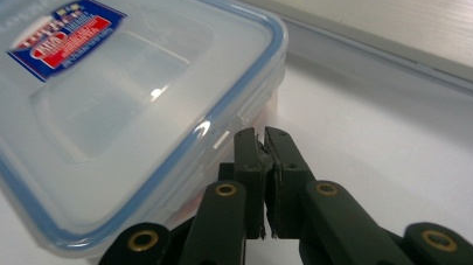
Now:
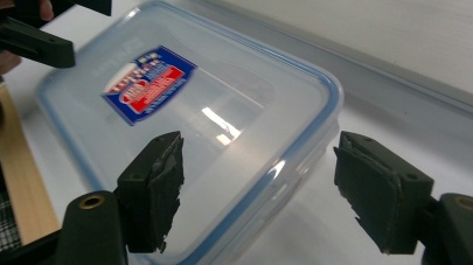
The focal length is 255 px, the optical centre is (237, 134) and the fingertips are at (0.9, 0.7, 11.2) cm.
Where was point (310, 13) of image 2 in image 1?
out of view
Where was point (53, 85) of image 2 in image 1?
out of view
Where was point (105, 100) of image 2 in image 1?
[12, 57]
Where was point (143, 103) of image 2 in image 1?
[59, 56]
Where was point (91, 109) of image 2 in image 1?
out of view
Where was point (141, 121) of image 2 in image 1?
[55, 77]
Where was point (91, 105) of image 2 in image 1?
out of view
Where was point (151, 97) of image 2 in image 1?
[70, 49]
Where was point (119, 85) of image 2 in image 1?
[31, 40]
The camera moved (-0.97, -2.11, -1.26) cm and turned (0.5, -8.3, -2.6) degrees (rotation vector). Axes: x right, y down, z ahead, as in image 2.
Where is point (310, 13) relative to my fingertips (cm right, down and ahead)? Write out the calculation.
Same point in image 1: out of view, so can't triangulate
Depth: about 23.2 cm
Right of the camera = (x - centre x) * depth / focal length = (310 - 237) * 23.2 / 255 = 6.6 cm
Down from the camera = (y - centre y) * depth / focal length = (13 - 134) * 23.2 / 255 = -11.0 cm
Offset = (right, down, depth) - fingertips = (6.6, -11.0, 23.2) - (0.9, 0.7, 11.2) = (5.7, -11.7, 12.0) cm
Between the fingers? no
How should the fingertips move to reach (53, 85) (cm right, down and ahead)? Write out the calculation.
Same point in image 1: out of view, so can't triangulate
Depth: about 17.6 cm
Right of the camera: about -12.9 cm
Down from the camera: about -3.4 cm
Offset = (right, down, depth) - fingertips = (-12.9, -3.4, 17.6) - (0.9, 0.7, 11.2) = (-13.8, -4.1, 6.4) cm
Between the fingers? no
